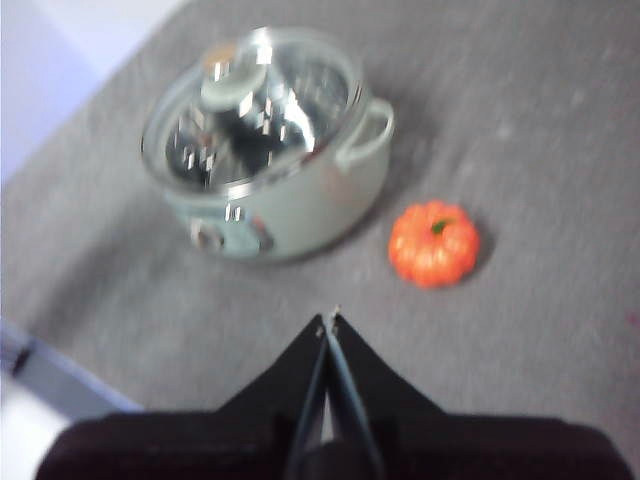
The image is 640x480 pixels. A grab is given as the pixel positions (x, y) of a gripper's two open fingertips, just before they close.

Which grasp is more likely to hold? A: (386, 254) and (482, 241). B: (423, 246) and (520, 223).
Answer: A

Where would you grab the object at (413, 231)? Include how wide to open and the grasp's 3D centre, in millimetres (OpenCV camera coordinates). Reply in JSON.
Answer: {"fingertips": [[386, 259], [481, 239]], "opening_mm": 90, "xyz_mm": [100, 10, 430]}

